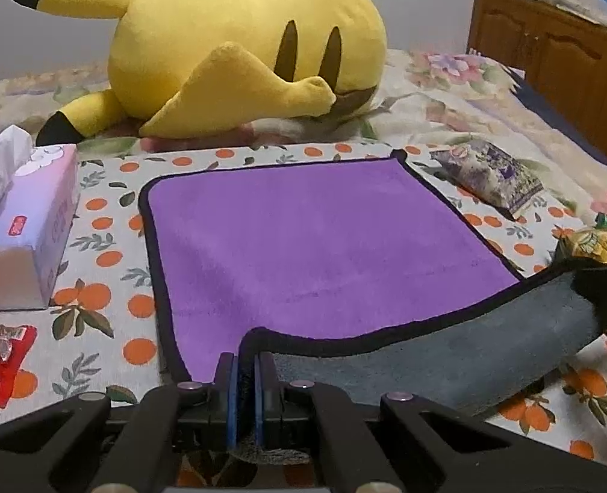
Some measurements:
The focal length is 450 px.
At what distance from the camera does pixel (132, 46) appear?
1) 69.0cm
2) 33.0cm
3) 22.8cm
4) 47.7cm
4
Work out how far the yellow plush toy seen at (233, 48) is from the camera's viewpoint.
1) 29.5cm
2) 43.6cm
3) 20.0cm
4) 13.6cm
2
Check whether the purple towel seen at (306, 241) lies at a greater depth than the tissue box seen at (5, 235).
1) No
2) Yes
2
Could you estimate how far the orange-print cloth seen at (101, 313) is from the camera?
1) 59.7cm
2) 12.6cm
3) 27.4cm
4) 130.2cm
3
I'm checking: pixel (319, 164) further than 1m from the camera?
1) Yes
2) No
2
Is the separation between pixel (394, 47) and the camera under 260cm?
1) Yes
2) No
1
